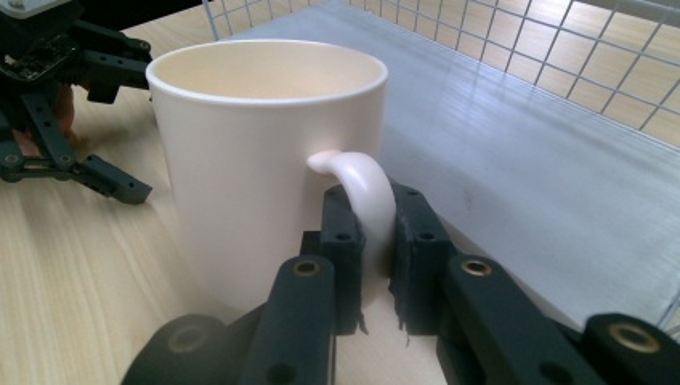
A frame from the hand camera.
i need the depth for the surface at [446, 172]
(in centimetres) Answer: 22.0 centimetres
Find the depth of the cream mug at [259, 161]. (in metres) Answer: 0.094 metres
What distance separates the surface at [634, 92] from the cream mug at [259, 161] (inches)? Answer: 13.2 inches
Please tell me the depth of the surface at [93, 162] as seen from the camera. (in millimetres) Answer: 205 millimetres
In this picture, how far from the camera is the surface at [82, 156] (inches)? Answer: 10.5 inches
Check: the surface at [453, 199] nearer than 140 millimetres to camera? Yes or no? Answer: No
